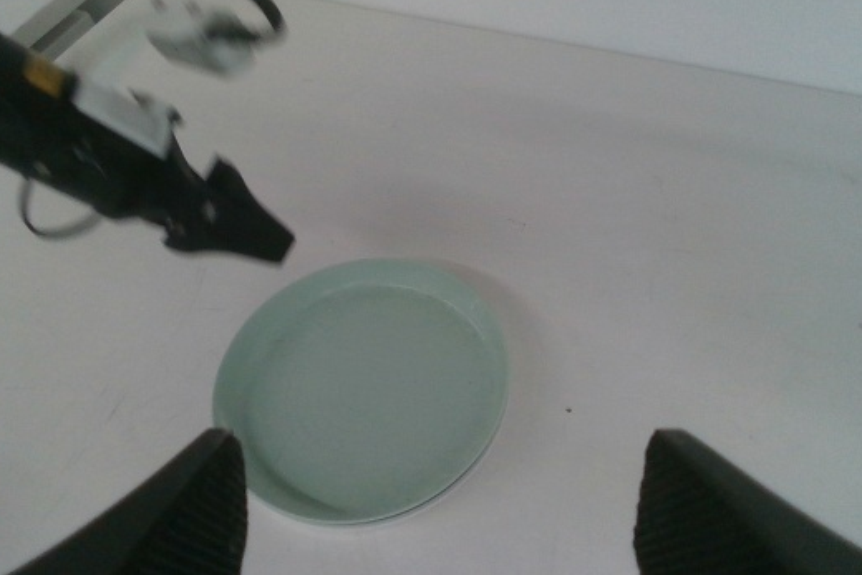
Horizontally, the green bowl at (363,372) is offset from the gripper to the left.
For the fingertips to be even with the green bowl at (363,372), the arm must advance 33.4 centimeters.
